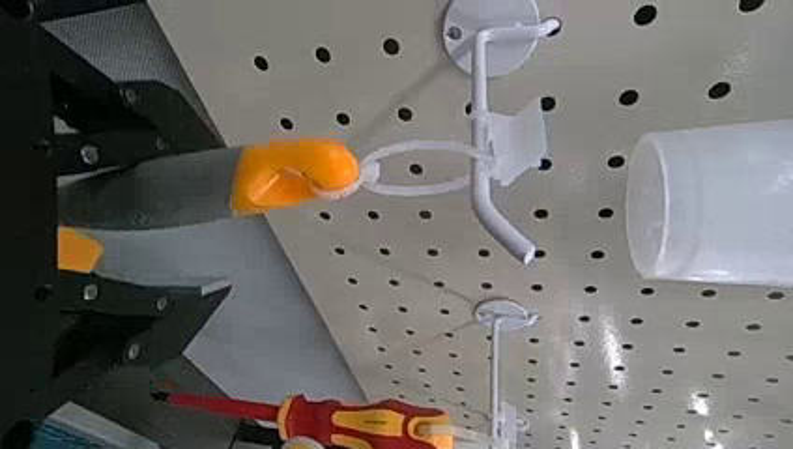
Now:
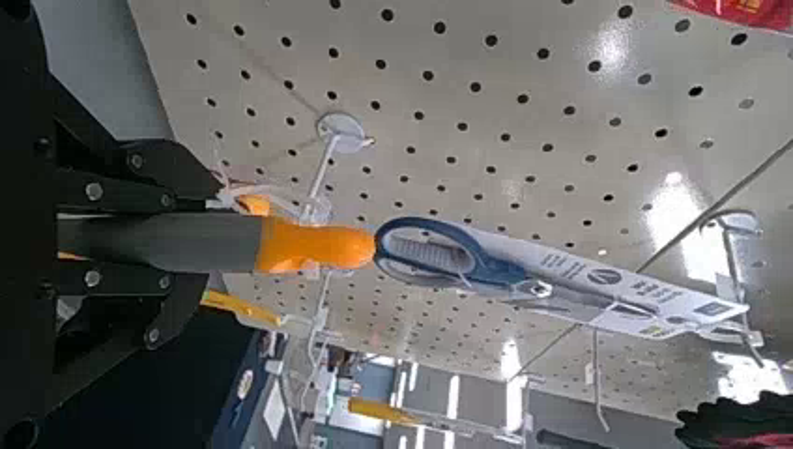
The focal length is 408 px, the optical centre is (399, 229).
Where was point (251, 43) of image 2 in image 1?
[397, 259]
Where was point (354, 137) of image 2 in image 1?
[517, 318]
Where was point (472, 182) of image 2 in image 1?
[668, 337]
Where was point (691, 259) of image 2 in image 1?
out of view
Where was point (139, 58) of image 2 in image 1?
[291, 272]
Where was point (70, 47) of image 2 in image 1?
[236, 274]
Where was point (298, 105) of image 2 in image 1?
[451, 298]
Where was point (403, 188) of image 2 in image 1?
[579, 350]
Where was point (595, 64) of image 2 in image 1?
out of view
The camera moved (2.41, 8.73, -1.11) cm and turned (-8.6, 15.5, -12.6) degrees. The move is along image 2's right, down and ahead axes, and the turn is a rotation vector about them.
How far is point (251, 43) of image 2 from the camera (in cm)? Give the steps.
Match in image 1: (397, 259)
Lens distortion: small
Without the rotation = (397, 259) rotated by (8.6, -15.5, 12.6) degrees = (284, 184)
Shift in y = 184 - 43 = 141 px
Pixels from centre = 184 - 229 = -45 px
Depth = (focal length * move down - pixels from centre * move ahead) / shift = (408 * 8.73 - (-45) * (-1.11)) / 141 = (3561.84 - 49.95) / 141 = 3511.89 / 141 = 24.9 cm
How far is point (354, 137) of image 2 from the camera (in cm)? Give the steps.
Match in image 1: (517, 318)
Lens distortion: small
Without the rotation = (517, 318) rotated by (8.6, -15.5, 12.6) degrees = (389, 264)
Shift in y = 264 - 137 = 127 px
Pixels from centre = 264 - 229 = 35 px
Depth = (focal length * move down - pixels from centre * move ahead) / shift = (408 * 8.73 - 35 * (-1.11)) / 127 = (3561.84 - (-38.85)) / 127 = 3600.69 / 127 = 28.4 cm
